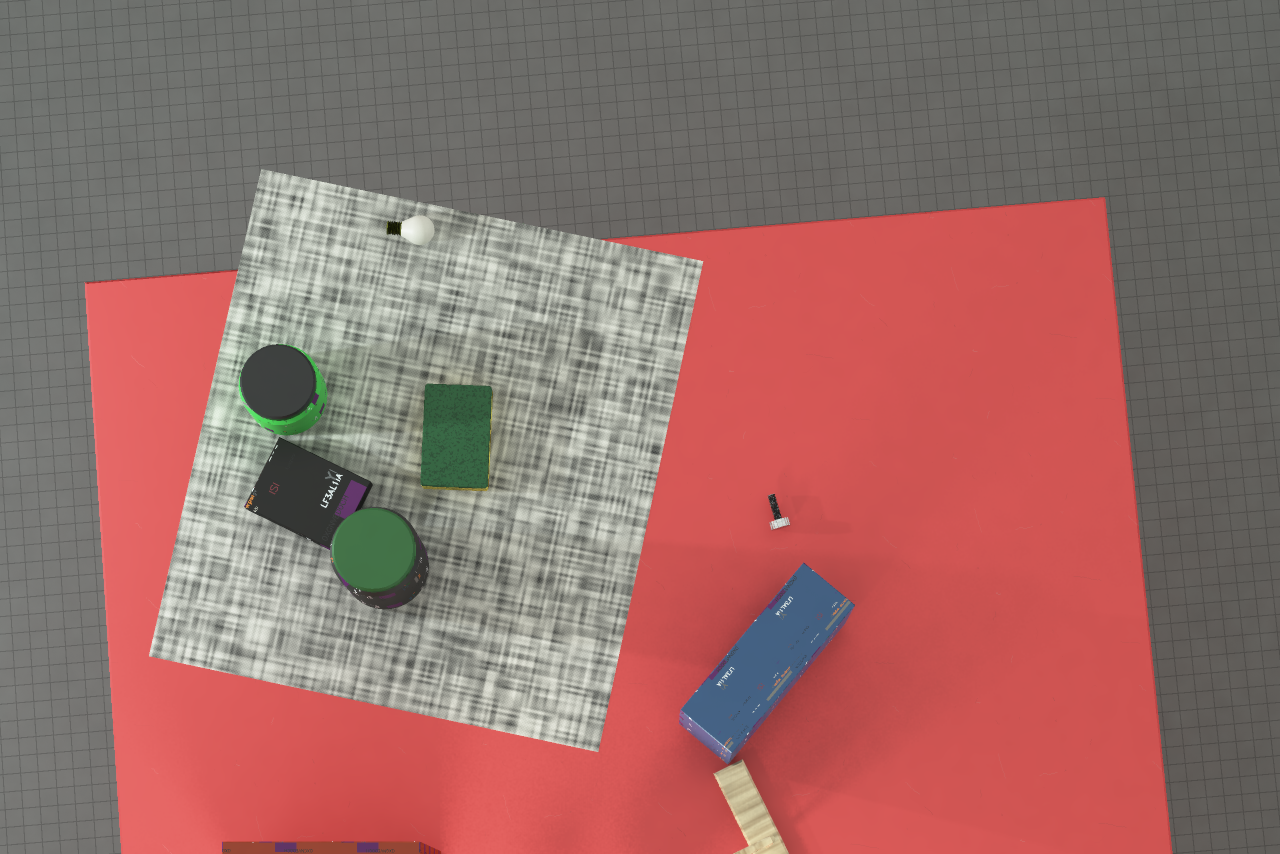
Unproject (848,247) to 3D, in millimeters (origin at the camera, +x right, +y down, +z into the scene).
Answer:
(197, -170, 3565)

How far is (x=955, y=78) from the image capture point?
173.37 inches

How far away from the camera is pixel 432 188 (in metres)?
4.389

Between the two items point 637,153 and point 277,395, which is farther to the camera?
point 637,153

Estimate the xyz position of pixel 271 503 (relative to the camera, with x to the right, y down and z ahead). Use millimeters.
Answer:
(-343, 71, 3507)

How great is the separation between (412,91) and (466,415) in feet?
3.189

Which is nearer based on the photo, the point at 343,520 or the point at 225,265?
the point at 343,520

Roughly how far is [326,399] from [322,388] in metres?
0.044

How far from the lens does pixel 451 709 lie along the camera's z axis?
350.7 cm

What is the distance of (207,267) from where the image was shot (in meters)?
4.378

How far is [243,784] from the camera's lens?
3499mm

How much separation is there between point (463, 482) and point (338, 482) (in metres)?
0.116

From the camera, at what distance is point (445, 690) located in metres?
3.509

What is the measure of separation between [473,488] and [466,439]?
0.152ft

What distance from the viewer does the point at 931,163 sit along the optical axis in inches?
172.83

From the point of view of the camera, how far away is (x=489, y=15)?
173.92 inches

